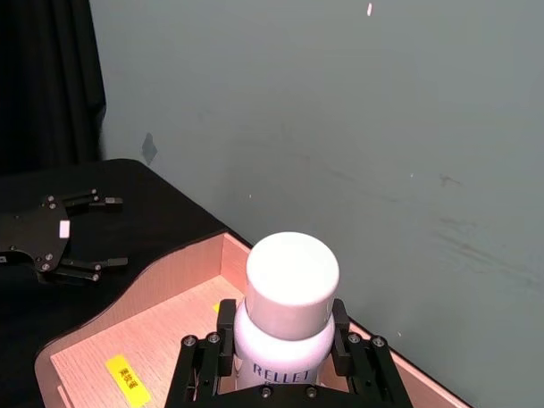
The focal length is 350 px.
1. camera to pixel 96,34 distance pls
The camera is 83.6cm from pixel 96,34.
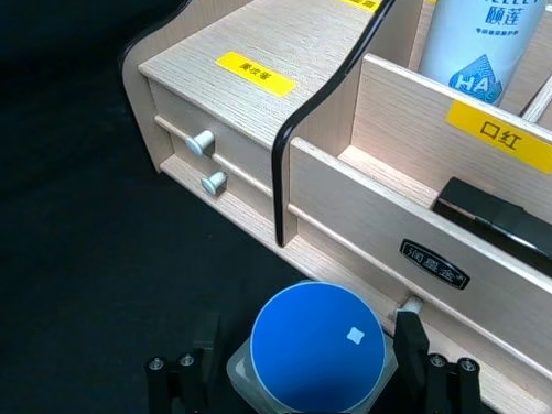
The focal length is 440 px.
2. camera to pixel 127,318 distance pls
The camera is 24.0cm from pixel 127,318.
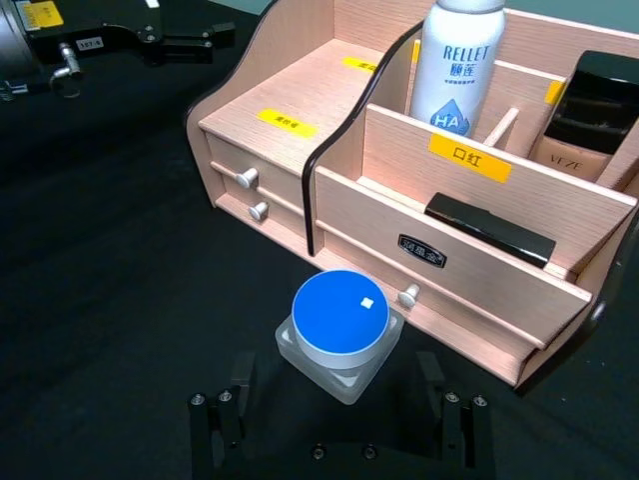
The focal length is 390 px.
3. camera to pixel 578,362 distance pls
The camera is 24.7cm from pixel 578,362.
